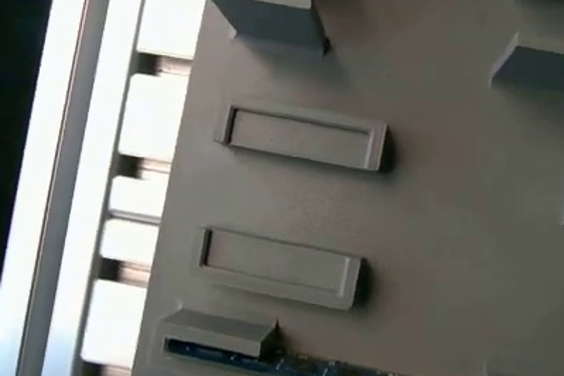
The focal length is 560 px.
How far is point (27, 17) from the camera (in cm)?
104.4
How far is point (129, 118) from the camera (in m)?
0.21
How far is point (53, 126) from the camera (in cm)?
21.1
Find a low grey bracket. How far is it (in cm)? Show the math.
Position in the image: (330, 137)
Edge pixels: (221, 118), (382, 147)
Apparent size = sqrt((382 - 221)**2 + (147 - 118)**2) = 164 px
Physical size ~ 5.6 cm
Distance from the camera = focal length * physical size / apparent size = 560 * 5.6 / 164 = 19.1 cm
